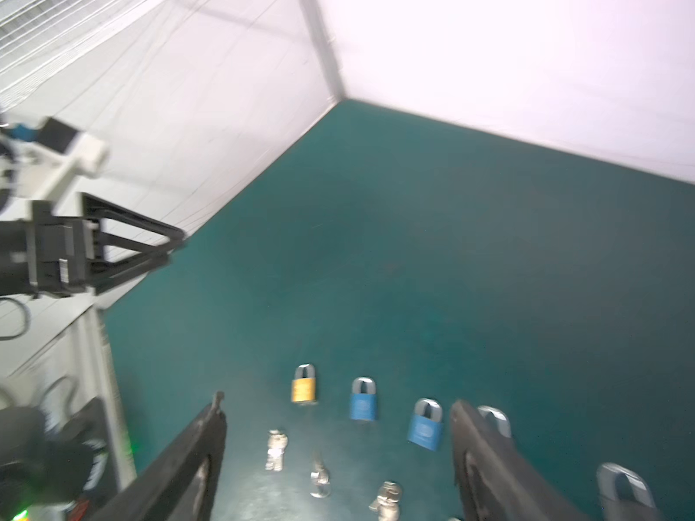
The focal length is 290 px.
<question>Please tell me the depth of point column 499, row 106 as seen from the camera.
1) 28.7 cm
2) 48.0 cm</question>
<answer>2) 48.0 cm</answer>
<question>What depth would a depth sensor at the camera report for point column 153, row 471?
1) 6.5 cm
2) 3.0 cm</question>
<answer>1) 6.5 cm</answer>
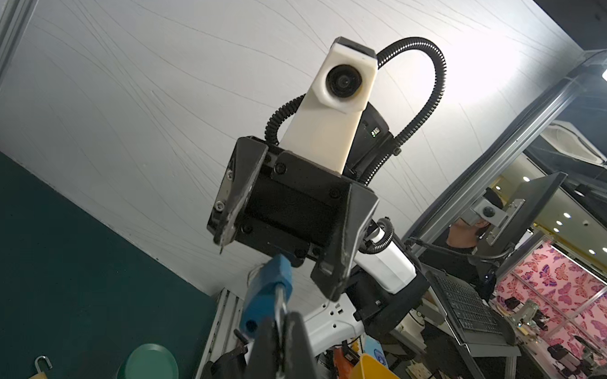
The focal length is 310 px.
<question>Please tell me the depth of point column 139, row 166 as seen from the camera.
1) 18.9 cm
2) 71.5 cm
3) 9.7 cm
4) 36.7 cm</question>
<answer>2) 71.5 cm</answer>
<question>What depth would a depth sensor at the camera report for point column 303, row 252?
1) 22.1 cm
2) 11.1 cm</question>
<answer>1) 22.1 cm</answer>
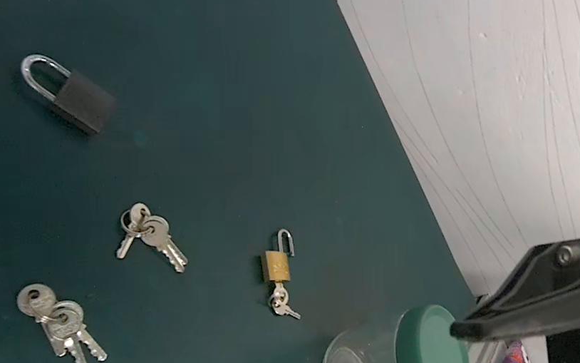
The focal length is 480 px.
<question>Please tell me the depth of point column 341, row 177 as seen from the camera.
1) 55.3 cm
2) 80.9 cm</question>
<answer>1) 55.3 cm</answer>
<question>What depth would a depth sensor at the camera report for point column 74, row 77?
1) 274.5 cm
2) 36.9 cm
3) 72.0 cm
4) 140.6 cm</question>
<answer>2) 36.9 cm</answer>
